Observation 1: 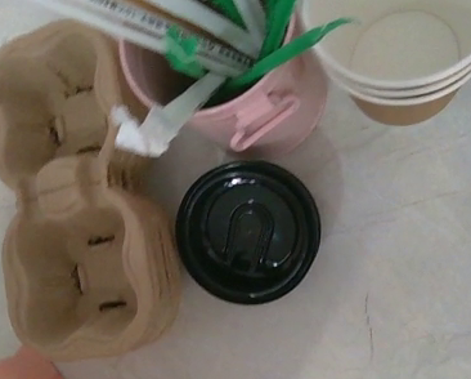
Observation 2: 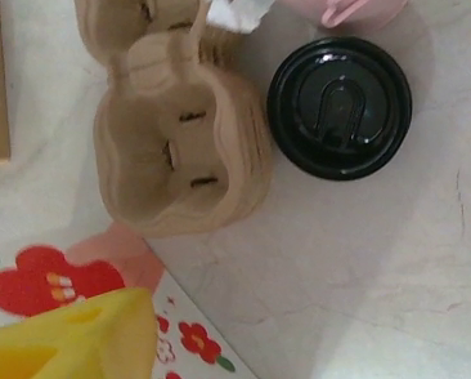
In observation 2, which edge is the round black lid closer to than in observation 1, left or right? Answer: right
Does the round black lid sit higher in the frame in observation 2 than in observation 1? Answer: yes
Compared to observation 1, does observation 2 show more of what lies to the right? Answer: no
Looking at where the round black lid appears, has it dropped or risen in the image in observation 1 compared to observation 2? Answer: dropped
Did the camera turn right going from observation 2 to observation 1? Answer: yes
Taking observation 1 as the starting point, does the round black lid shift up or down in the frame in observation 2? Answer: up
